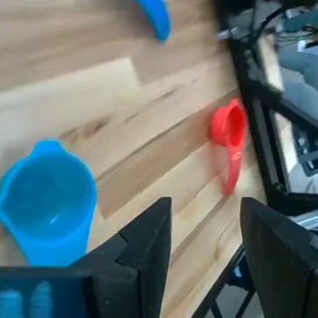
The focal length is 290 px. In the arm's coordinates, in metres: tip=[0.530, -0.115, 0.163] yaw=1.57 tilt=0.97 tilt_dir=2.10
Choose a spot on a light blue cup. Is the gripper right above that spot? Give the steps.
Light blue cup: at (47, 208)
Going straight down, the gripper lands at: (32, 198)
Offset right in the picture ≈ 0.013 m
Offset up in the picture ≈ -0.008 m
Picture right, in the arm's axes = (cos(yaw), sin(yaw)) = (cos(1.57), sin(1.57)) = (0.001, 1.000)
Picture up, in the arm's axes = (-sin(yaw), cos(yaw)) = (-1.000, 0.001)
Move = offset right × picture right + offset up × picture up = 0.013 × (0.001, 1.000) + (-0.008) × (-1.000, 0.001) = (0.008, 0.013) m
Target = tip + move = (0.530, -0.115) + (0.008, 0.013) = (0.538, -0.102) m
Length of the move = √(0.008² + 0.013²) = 0.015 m
Lined up (within 0.02 m)? 0.015 < 0.02, so yes
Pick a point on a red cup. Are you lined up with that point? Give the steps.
Red cup: at (228, 135)
Going straight down, the gripper lands at: (32, 198)
Offset right in the picture ≈ 0.255 m
Offset up in the picture ≈ 0.077 m
Picture right, in the arm's axes = (cos(yaw), sin(yaw)) = (cos(1.57), sin(1.57)) = (0.001, 1.000)
Picture up, in the arm's axes = (-sin(yaw), cos(yaw)) = (-1.000, 0.001)
Move = offset right × picture right + offset up × picture up = 0.255 × (0.001, 1.000) + 0.077 × (-1.000, 0.001) = (-0.077, 0.255) m
Target = tip + move = (0.530, -0.115) + (-0.077, 0.255) = (0.453, 0.140) m
Length of the move = √((-0.077)² + 0.255²) = 0.266 m
Lined up (within 0.02 m)? 0.266 ≥ 0.02, so no
